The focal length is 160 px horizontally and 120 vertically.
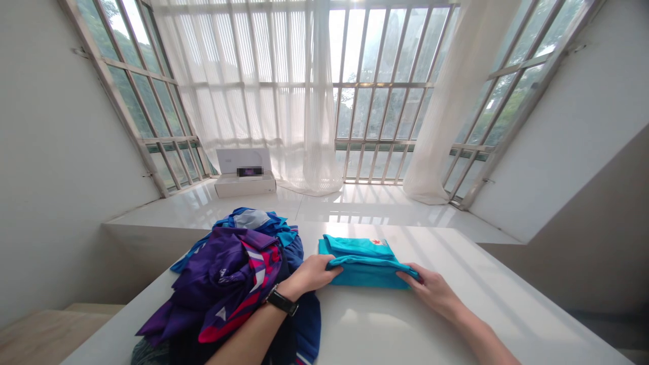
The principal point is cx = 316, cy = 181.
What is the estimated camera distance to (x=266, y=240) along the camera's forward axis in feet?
1.193

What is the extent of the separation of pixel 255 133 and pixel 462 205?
140.3 cm

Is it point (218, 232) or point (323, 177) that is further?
point (323, 177)

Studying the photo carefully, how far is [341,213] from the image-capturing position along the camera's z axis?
1.458m

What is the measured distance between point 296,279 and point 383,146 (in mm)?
1133

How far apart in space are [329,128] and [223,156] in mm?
765

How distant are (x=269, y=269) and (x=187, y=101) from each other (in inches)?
50.17

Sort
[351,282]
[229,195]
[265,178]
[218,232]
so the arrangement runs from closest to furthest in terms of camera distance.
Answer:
[351,282]
[218,232]
[229,195]
[265,178]

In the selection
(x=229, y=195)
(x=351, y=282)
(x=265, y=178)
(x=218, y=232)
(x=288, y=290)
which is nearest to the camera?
(x=288, y=290)

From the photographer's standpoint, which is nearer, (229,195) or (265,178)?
(229,195)

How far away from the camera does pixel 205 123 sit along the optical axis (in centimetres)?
105.3

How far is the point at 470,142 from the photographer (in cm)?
84.4

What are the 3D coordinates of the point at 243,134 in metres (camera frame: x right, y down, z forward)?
(-0.511, -0.435, 1.104)

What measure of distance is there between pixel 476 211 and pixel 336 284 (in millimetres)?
898

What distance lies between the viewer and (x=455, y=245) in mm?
512

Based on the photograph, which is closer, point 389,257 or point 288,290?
point 288,290

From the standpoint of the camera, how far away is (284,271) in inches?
14.45

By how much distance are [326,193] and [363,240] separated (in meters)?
0.587

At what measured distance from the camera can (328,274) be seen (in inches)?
13.34

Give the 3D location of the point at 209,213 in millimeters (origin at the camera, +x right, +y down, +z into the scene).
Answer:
(-1012, 394, 1494)

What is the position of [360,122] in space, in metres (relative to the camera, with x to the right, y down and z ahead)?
(0.312, -0.545, 1.095)

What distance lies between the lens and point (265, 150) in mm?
1115

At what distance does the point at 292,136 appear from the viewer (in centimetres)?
103.5
